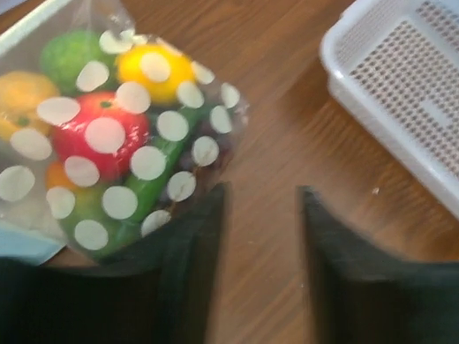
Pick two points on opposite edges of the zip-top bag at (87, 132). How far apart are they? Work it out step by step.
Actual size ≈ 24.2 cm
Endpoints: (11, 223), (164, 41)
Size in pixels = √((164 - 11)² + (223 - 41)²) = 238 px
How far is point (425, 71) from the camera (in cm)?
50.5
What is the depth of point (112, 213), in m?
0.29
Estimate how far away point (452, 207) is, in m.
0.44
